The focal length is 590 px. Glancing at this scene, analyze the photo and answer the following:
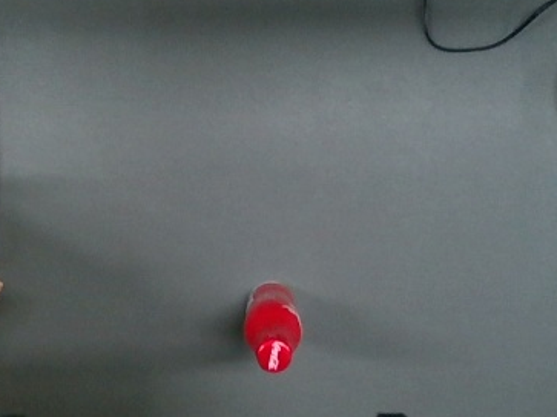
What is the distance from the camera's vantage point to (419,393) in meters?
0.650

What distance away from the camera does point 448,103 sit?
0.635m

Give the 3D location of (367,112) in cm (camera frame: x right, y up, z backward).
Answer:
(9.2, 10.0, -63.2)

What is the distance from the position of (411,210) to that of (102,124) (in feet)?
1.123

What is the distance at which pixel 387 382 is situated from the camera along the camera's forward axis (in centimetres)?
64.8

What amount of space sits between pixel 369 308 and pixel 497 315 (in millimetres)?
138

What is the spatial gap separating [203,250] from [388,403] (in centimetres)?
26.3

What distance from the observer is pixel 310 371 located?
644mm

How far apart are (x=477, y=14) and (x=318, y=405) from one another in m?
0.448

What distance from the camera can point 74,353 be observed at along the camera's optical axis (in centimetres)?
63.4

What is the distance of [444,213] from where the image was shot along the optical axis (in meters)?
0.641

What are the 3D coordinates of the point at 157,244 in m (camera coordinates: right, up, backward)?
(-0.131, -0.039, -0.631)

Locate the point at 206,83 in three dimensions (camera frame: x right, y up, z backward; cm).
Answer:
(-7.7, 13.2, -62.4)

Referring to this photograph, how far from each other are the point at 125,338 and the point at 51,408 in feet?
0.386

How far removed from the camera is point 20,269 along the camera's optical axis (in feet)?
2.056

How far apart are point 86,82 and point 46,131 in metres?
0.068

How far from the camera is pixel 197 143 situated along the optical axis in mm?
627

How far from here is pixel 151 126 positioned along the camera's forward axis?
62.4 centimetres
